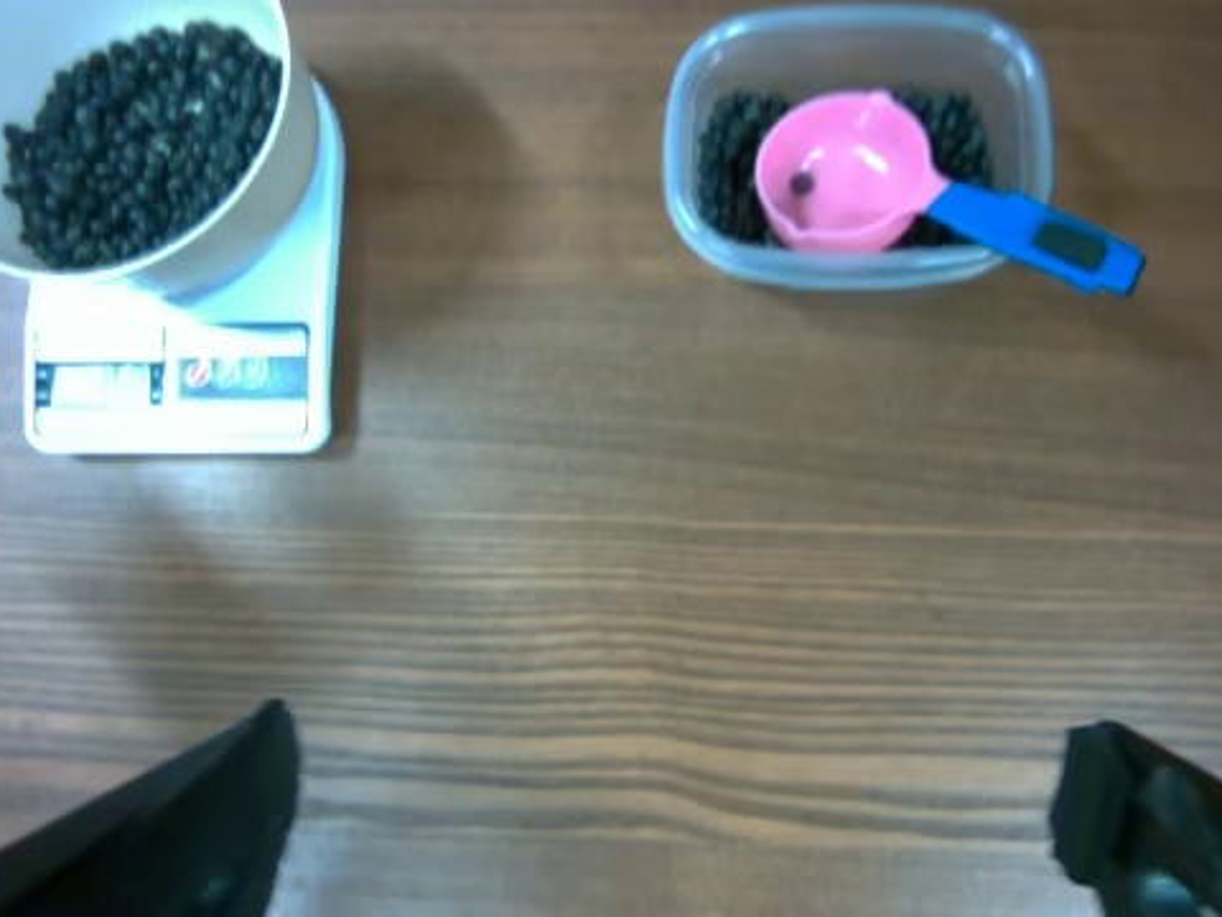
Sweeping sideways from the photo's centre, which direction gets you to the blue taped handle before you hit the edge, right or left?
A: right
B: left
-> A
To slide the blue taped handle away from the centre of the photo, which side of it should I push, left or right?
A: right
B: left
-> B
